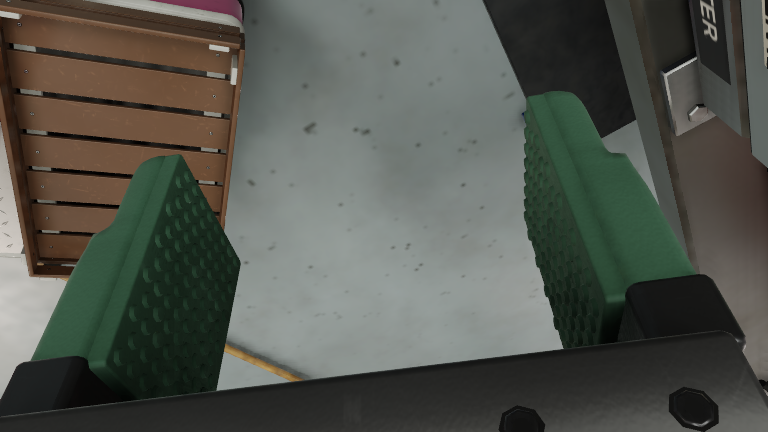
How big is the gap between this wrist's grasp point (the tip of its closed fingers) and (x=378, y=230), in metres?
1.413

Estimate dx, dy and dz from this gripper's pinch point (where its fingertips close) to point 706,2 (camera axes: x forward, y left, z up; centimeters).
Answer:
(11.9, -14.9, 8.9)

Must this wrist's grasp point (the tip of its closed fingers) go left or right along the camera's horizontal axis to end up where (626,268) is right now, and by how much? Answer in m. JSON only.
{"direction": "right", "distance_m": 0.039}

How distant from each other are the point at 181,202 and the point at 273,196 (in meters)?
1.297

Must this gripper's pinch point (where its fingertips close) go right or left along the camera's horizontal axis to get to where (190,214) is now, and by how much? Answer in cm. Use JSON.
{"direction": "left", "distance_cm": 3.7}

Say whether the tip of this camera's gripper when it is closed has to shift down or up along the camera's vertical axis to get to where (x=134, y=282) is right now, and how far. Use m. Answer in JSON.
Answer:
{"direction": "down", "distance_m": 0.018}

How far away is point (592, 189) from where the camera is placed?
91 mm

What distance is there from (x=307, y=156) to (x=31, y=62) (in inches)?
24.60

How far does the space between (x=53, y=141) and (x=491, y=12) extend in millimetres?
763

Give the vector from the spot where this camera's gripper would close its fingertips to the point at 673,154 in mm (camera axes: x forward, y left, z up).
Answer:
(221, -187, 32)

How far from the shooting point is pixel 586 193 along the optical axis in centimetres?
9.2

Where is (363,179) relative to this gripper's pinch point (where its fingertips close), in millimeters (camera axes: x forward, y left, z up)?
(1281, 48, 86)

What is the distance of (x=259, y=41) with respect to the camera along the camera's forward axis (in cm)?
112.2

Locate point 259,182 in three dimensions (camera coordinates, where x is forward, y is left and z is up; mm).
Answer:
(1354, 302, 81)

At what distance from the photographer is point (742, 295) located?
485 millimetres

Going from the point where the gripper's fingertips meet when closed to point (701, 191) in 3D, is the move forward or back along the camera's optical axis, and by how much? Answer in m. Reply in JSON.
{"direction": "forward", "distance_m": 0.249}

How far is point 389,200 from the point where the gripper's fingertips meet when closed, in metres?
1.347

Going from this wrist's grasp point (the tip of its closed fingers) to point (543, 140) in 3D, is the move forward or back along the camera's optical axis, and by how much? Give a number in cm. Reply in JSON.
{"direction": "back", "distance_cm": 2.7}

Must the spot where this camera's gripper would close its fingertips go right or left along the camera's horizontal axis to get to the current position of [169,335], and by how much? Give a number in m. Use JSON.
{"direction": "left", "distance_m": 0.036}

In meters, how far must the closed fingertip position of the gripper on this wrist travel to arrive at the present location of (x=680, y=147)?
0.290
